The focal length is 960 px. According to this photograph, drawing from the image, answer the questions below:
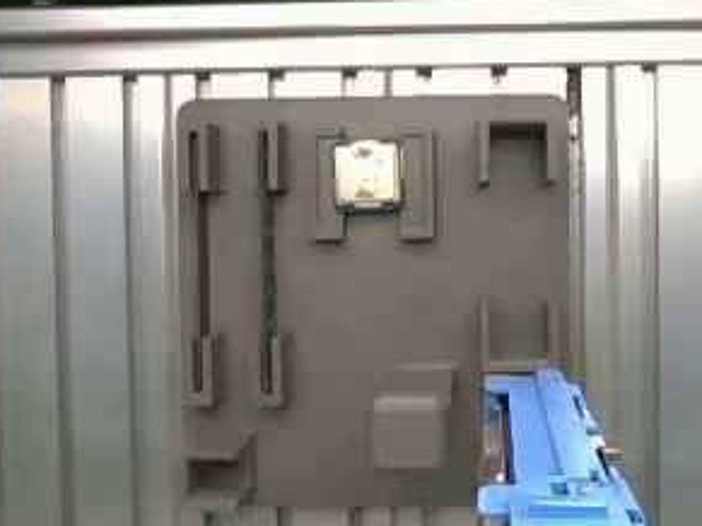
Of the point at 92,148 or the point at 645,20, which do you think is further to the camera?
the point at 92,148

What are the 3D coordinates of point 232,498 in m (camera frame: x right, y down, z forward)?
(-0.058, 0.118, 0.491)

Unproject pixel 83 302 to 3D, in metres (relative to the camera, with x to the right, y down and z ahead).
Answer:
(-0.144, 0.021, 0.543)

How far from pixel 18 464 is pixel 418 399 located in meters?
0.28

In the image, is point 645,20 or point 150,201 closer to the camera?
point 645,20

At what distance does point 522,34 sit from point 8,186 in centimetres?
29.1

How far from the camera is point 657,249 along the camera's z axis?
0.49 meters

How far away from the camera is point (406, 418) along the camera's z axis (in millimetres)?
370

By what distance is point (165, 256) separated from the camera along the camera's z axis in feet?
1.75

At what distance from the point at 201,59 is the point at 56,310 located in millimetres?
159

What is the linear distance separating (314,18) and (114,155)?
0.433 ft

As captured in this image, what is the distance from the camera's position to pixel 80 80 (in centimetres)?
53.6

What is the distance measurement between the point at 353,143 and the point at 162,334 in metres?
0.15

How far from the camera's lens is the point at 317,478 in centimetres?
51.9

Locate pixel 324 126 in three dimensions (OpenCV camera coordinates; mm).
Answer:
(-13, -71, 504)

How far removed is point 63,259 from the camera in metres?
0.54

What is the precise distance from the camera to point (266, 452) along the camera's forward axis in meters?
0.52

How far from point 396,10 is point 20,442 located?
0.31 meters

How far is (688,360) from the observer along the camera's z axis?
495 mm

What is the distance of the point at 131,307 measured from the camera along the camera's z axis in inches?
21.21

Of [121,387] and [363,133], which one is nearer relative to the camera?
[363,133]
